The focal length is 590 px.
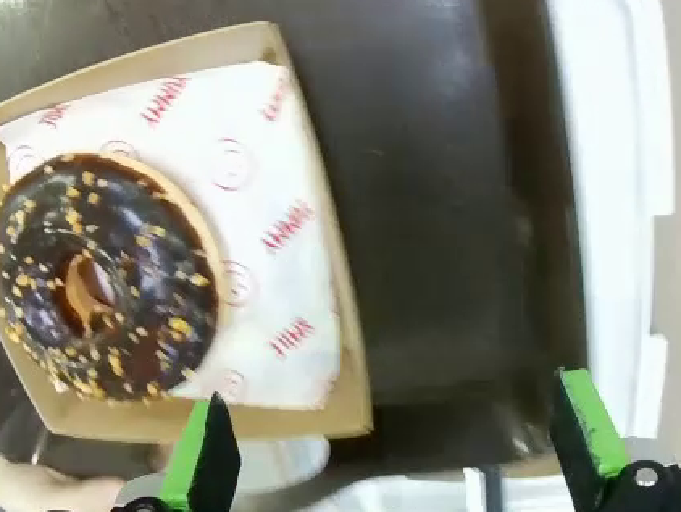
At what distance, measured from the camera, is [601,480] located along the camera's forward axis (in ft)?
0.33

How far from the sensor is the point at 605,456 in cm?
10.5

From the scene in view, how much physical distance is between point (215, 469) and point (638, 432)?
1.400 feet

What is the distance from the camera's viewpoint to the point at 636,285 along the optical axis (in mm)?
401

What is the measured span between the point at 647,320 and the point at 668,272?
0.04 meters

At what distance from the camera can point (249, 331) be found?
181mm

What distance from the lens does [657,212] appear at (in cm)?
36.5

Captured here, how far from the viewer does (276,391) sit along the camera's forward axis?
185mm

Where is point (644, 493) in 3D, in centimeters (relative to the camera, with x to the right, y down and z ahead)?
(5.5, 4.3, 9.0)

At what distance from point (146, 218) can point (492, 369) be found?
15.6 centimetres

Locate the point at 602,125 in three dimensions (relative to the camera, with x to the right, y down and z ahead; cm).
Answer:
(18.1, -8.9, 37.0)

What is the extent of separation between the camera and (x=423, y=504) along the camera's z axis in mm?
505

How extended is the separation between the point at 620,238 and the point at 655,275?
0.05m

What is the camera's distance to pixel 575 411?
0.403 feet

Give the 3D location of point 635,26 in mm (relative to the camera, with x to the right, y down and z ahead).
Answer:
(192, -147, 327)

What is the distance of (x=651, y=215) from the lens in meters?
0.37
